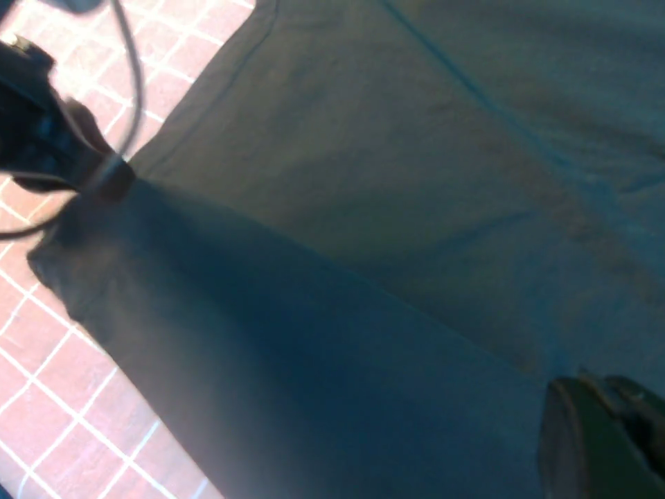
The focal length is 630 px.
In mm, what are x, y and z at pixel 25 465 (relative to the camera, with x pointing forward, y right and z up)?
(386, -184, -130)

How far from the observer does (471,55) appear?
1.444 ft

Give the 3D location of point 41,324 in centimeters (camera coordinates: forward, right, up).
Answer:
(43.3, -19.5, -5.1)

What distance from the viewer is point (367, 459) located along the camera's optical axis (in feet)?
1.09

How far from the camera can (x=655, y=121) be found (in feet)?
1.24

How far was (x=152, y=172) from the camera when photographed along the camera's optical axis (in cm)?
47.3

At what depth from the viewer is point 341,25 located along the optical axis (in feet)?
1.60

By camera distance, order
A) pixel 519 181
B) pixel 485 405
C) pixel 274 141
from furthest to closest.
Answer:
1. pixel 274 141
2. pixel 519 181
3. pixel 485 405

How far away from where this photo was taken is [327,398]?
1.162 feet

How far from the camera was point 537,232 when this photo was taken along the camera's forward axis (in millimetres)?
366

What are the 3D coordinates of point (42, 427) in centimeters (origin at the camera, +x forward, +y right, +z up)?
(39.6, -17.8, -11.0)

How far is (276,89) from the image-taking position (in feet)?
1.56

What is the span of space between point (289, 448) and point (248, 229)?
15.0 cm

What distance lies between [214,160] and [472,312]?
0.725 ft

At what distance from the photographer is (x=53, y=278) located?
448 millimetres

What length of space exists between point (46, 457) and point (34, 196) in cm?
20.4

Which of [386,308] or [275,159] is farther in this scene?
[275,159]

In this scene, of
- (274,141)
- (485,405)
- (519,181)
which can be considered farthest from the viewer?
(274,141)

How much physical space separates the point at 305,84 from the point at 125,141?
0.14 metres

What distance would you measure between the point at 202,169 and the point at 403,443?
0.805 feet

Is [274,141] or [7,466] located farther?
[274,141]

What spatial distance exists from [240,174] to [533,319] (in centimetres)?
22.5
